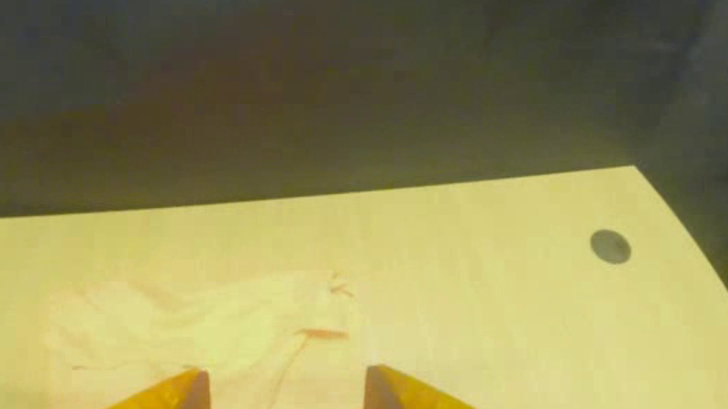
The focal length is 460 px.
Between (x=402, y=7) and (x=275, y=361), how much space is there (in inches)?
15.01

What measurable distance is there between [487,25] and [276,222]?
341 millimetres

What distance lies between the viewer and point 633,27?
0.422m

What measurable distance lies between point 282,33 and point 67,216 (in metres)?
0.398

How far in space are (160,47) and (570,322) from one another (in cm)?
50.5

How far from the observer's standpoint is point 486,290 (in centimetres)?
44.3

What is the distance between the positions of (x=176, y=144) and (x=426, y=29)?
0.299 metres

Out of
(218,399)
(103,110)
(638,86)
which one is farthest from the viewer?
(638,86)

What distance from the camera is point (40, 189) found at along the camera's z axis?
0.466 meters

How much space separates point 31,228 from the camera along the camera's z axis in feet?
1.560

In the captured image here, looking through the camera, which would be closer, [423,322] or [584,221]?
[423,322]

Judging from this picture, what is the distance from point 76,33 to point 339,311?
399 mm

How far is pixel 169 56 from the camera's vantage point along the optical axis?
37.1 centimetres

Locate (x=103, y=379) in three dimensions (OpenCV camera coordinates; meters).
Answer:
(-0.229, 0.186, 0.326)

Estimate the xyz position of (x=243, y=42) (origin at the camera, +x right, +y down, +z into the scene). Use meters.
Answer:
(-0.107, -0.171, 0.376)

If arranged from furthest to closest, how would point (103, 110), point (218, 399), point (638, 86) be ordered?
point (638, 86) > point (103, 110) > point (218, 399)

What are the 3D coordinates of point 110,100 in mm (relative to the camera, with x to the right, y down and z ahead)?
(-258, -123, 393)

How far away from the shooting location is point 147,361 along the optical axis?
13.81 inches

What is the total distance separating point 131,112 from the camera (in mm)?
411

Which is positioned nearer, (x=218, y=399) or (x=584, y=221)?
(x=218, y=399)

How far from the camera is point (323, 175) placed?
1.739ft

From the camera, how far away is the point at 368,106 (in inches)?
18.06
